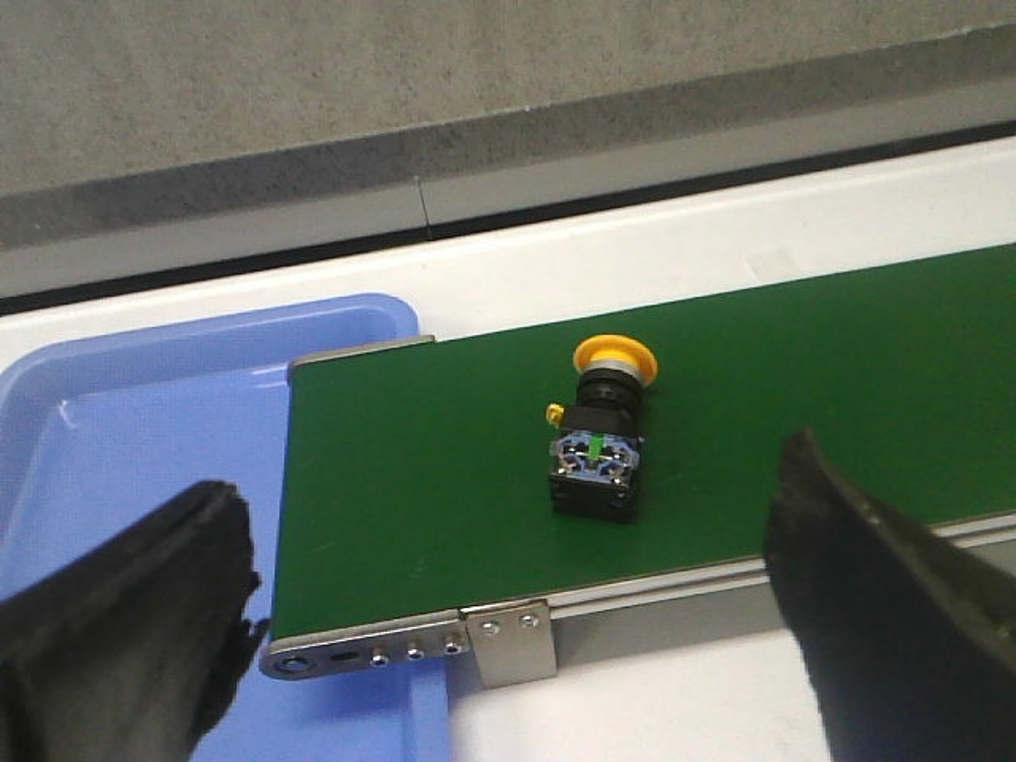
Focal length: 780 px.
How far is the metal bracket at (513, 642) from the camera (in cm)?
32.6
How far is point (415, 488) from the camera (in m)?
0.351
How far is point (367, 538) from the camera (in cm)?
33.5
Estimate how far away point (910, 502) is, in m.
0.320
